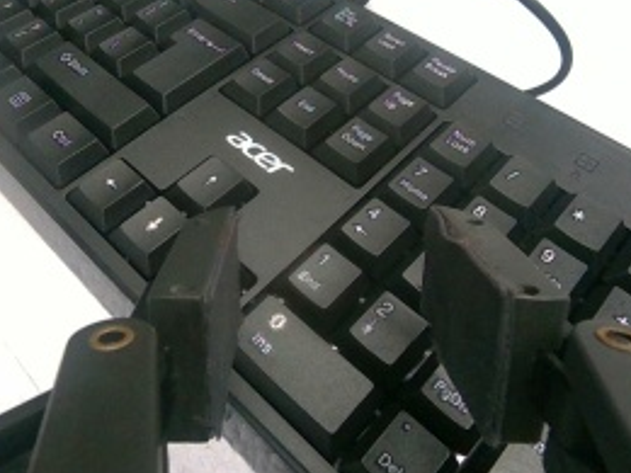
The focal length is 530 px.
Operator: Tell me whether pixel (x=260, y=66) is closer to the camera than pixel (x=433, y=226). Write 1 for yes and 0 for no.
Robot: 0
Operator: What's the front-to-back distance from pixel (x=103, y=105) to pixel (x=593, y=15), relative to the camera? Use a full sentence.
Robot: From the camera, pixel (x=593, y=15) is more distant than pixel (x=103, y=105) by 0.073 m.
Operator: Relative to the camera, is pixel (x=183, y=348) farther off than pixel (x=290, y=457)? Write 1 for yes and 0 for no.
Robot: 0
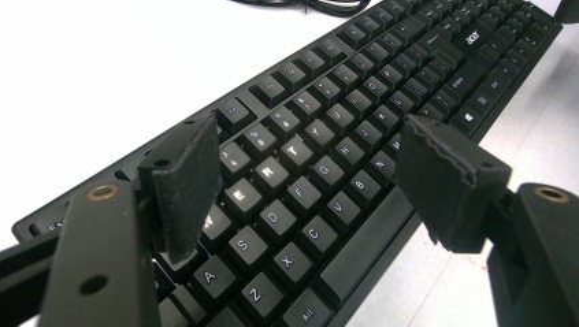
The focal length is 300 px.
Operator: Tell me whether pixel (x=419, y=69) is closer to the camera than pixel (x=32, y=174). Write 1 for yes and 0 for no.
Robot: 0
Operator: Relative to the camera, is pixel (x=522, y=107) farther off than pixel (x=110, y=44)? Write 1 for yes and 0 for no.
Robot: 1
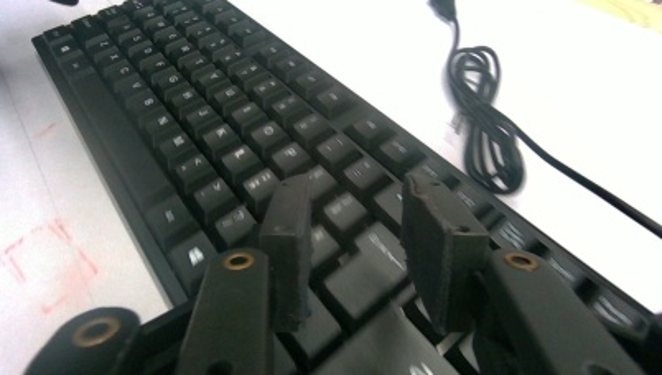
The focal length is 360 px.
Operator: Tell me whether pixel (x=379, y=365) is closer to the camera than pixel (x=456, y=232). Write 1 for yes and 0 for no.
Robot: 0
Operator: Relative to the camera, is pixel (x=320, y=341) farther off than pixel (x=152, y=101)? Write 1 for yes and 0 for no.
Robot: 0
